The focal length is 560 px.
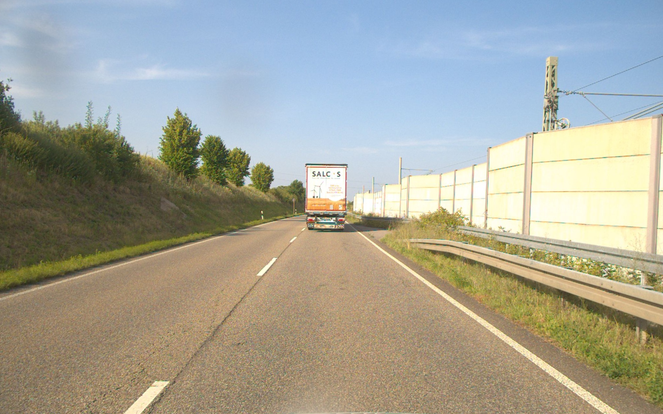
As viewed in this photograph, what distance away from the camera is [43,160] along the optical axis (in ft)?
76.5

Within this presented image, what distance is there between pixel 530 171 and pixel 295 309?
14.6m

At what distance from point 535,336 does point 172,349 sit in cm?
422

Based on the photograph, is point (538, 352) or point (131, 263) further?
point (131, 263)

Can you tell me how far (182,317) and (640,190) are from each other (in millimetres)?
14119

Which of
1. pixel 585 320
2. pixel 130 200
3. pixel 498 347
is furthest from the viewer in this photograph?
pixel 130 200

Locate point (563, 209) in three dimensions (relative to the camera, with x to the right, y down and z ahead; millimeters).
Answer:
(7831, 62, 18933)

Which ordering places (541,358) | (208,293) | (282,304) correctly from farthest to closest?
(208,293) → (282,304) → (541,358)

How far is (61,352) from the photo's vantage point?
5.79 metres

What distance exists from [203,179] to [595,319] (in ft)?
192

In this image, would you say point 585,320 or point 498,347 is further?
point 585,320

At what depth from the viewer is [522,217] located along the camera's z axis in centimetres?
2105

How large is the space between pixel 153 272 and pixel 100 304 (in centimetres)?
416

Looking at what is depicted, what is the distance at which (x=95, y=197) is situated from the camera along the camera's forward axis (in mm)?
25121

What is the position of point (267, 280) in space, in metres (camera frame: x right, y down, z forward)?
(-1.33, 1.45, 11.76)

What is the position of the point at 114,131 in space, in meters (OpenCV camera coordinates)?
(-12.84, -4.25, 33.31)

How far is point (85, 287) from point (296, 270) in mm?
4914

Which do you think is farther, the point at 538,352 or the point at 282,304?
the point at 282,304

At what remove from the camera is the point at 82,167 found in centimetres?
2545

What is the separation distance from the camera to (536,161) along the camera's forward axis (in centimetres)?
2020

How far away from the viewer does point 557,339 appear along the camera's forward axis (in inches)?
257

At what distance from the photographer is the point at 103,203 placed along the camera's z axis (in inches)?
1001

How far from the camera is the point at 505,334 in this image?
694cm
